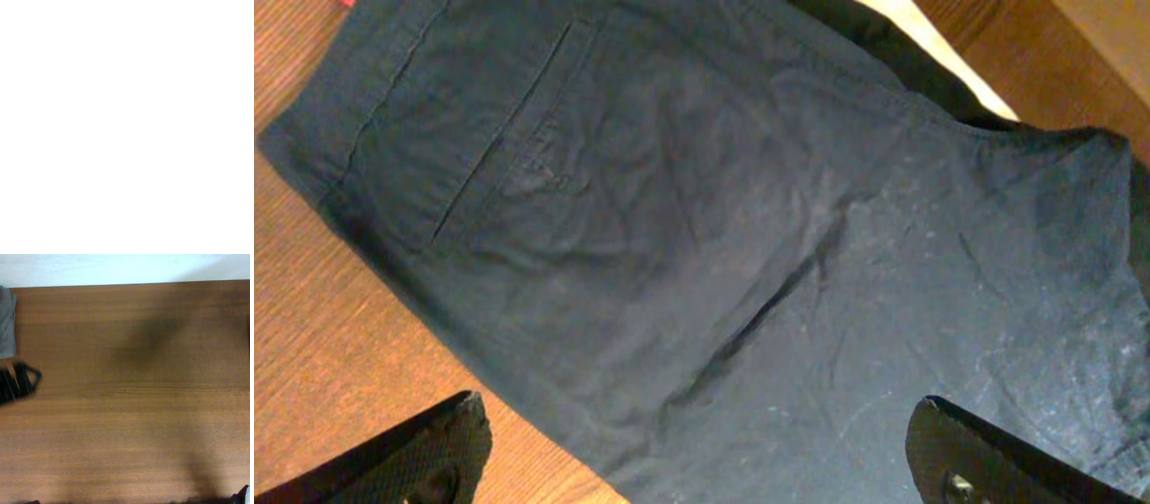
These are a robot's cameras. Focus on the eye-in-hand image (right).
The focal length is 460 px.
Determine the axial distance between the fingertips and the navy shorts near (716,239). A rough figure will do. Answer: Around 0.16 m forward.
how far left-right is the navy shorts near (716,239) relative to the hand
A rough figure will do. Answer: 0.01 m to the right, more or less.
